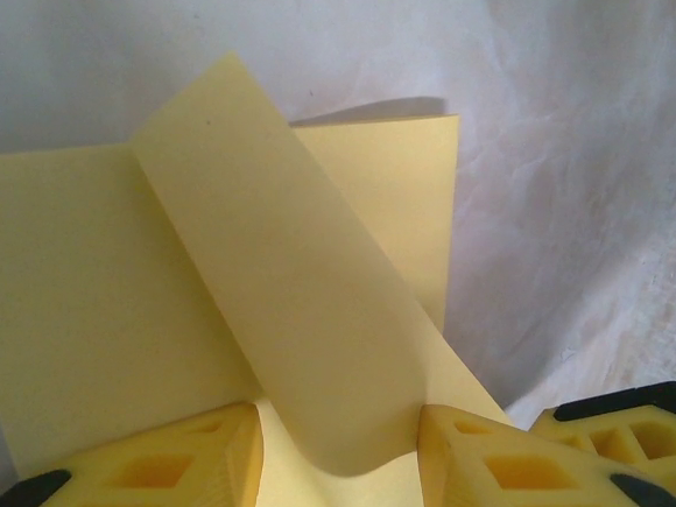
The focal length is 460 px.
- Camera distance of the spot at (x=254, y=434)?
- The spot at (x=254, y=434) sits 9.1 cm from the camera.
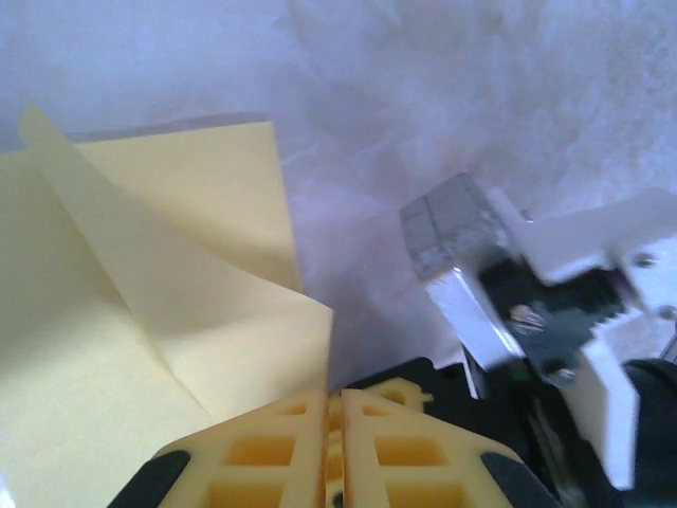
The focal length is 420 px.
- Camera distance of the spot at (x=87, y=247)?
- The spot at (x=87, y=247) sits 11.2 cm from the camera.
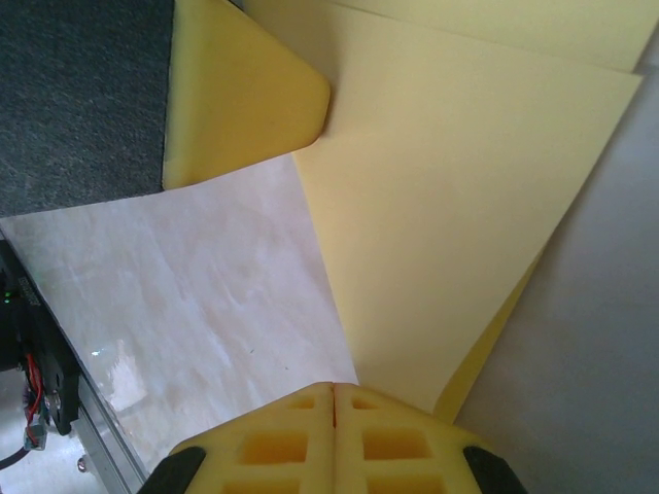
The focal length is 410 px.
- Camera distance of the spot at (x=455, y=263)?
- The spot at (x=455, y=263) sits 8.0 cm from the camera.
